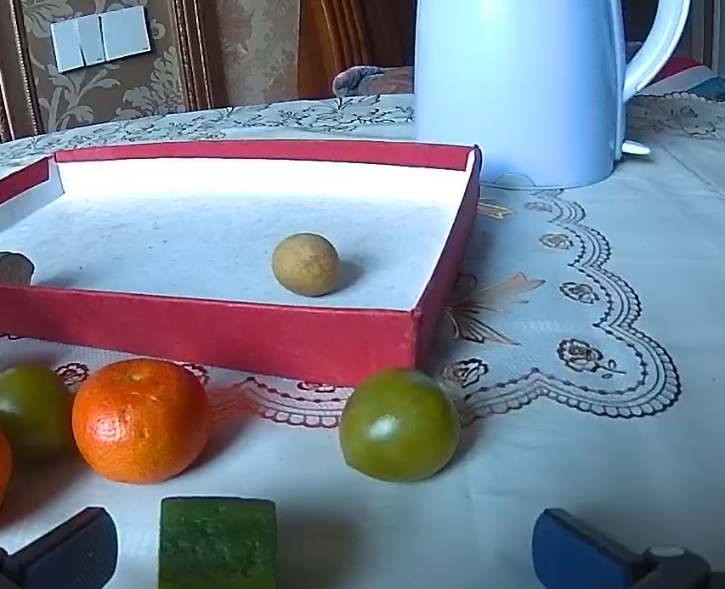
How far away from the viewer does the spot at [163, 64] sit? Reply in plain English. The depth is 107.7 centimetres.
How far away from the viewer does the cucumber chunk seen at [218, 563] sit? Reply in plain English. The depth is 12.9 centimetres.
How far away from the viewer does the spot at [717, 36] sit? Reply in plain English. The depth is 297.7 centimetres.
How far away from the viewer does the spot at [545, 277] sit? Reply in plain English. The depth is 28.8 centimetres.
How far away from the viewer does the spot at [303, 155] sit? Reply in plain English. The depth is 38.7 centimetres.
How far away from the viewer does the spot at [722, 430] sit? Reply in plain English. The depth is 18.9 centimetres.
